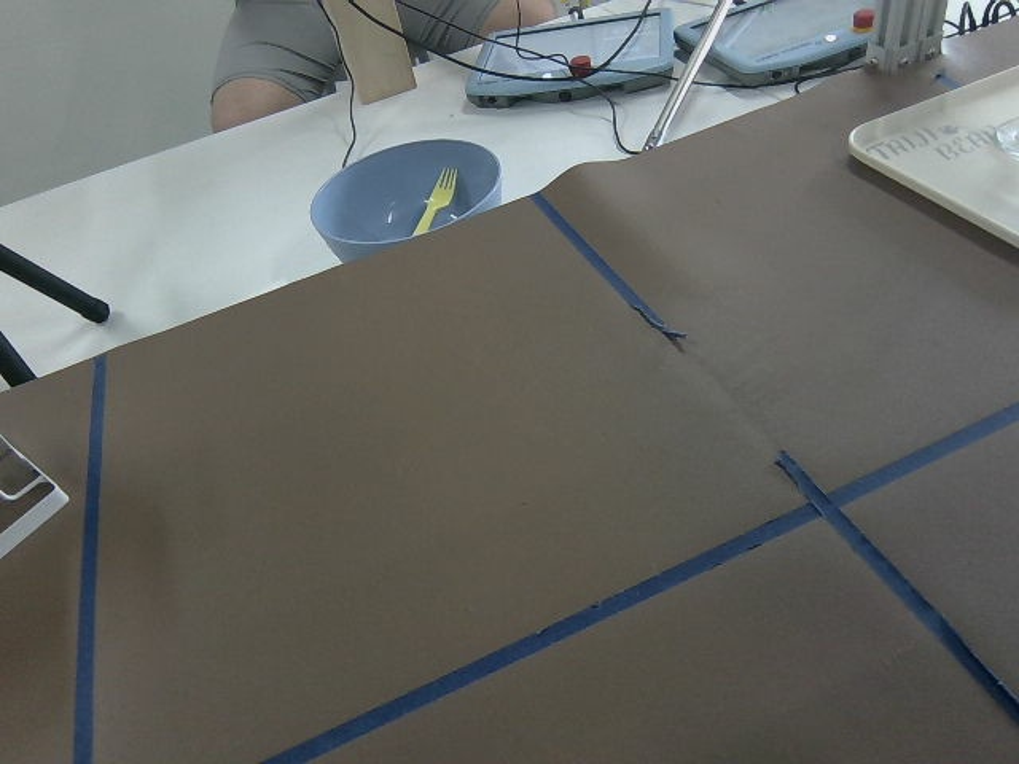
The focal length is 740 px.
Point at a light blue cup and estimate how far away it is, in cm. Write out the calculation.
Position in the image: (366, 210)
Edges: (316, 226), (495, 156)
Span in pixels = √((495 − 316)² + (226 − 156)²) = 192 px
True span ≈ 19.6 cm
Depth = focal length × true span ÷ span in pixels = 740 × 19.6 ÷ 192 = 75.5 cm
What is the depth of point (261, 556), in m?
0.439
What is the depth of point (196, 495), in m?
0.483
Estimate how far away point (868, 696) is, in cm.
32.4
